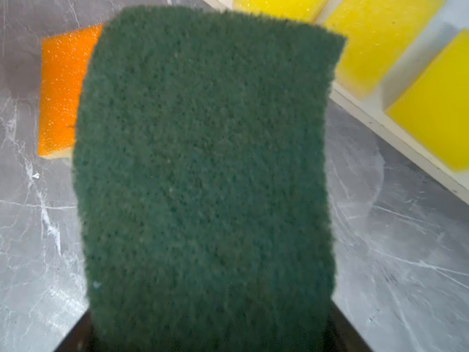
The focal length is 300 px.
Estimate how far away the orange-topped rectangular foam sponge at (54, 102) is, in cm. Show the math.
Actual size ≈ 12.0 cm
Opposite edges: (41, 156), (72, 31)
Apparent size = √((72 − 41)² + (156 − 31)²) = 129 px
Depth = focal length × actual size ÷ apparent size = 300 × 12.0 ÷ 129 = 27.9 cm
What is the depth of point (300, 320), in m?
0.075
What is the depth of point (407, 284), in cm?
28.1
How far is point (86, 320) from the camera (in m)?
0.078
